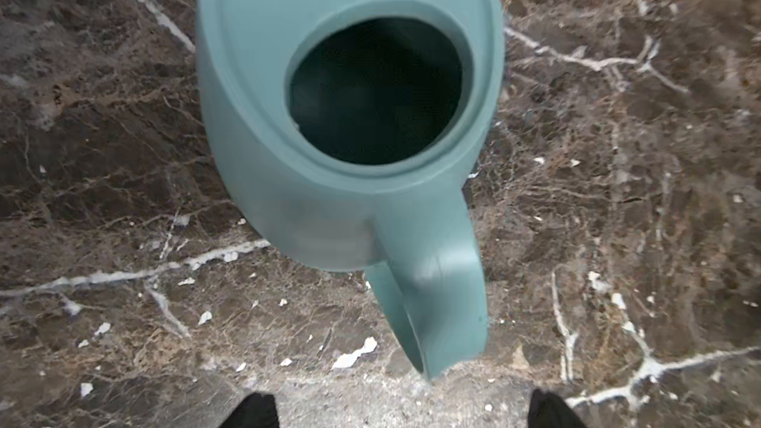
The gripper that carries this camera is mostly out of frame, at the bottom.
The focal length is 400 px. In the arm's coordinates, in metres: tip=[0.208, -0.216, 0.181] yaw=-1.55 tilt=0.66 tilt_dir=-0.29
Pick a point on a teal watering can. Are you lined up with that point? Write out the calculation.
Teal watering can: at (351, 14)
Where the gripper would land, going straight down: (342, 312)
Error right in the picture ≈ -0.015 m (measured in the arm's xy plane; from this camera angle, the point appears right of the landing spot)
Error up in the picture ≈ 0.089 m
Picture right, in the arm's axes = (cos(yaw), sin(yaw)) = (cos(-1.55), sin(-1.55)) = (0.021, -1.000)
Picture up, in the arm's axes = (-sin(yaw), cos(yaw)) = (1.000, 0.021)
Move = error right × picture right + error up × picture up = -0.015 × (0.021, -1.000) + 0.089 × (1.000, 0.021) = (0.089, 0.017) m
New position = tip + move = (0.208, -0.216) + (0.089, 0.017) = (0.297, -0.199) m
Length of the move = √(0.089² + 0.017²) = 0.091 m
Lined up (within 0.02 m)? 0.091 ≥ 0.02, so no
